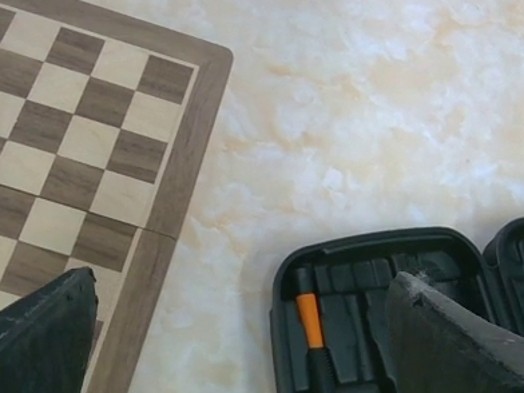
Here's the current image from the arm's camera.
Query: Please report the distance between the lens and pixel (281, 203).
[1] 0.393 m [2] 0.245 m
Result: 1
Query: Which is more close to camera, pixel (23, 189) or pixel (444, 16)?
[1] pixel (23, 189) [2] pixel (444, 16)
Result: 1
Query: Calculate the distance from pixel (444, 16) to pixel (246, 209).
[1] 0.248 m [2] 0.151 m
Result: 1
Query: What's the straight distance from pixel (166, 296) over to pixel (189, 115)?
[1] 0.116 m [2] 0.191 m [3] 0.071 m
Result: 1
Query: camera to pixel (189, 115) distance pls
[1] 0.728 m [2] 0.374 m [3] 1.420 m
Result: 2
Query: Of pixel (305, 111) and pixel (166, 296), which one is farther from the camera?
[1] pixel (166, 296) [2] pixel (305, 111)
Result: 2
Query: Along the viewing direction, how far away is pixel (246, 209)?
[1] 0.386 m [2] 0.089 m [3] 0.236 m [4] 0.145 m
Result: 1
